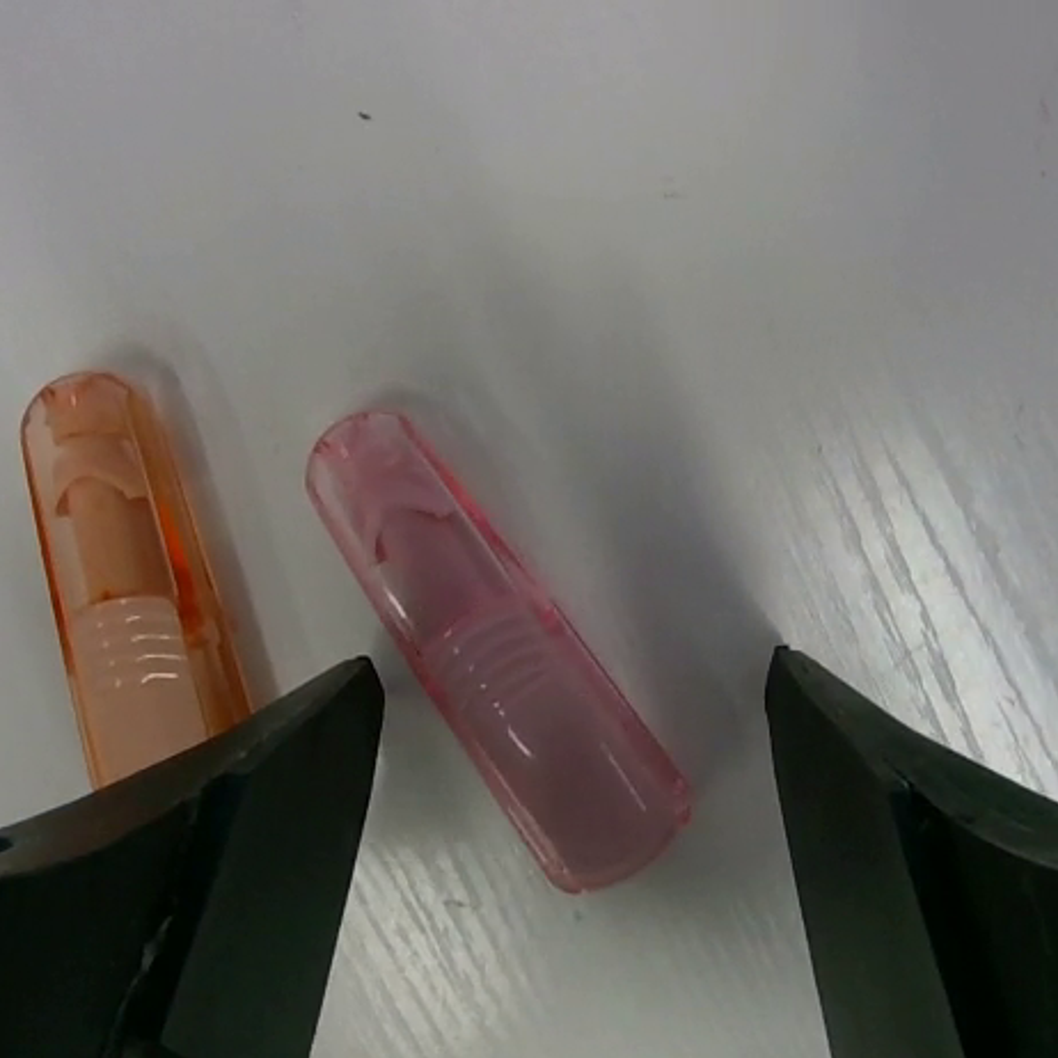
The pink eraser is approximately 2.4 centimeters in width.
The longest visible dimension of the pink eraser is 8.6 centimeters.
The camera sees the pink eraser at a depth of 14.2 centimeters.
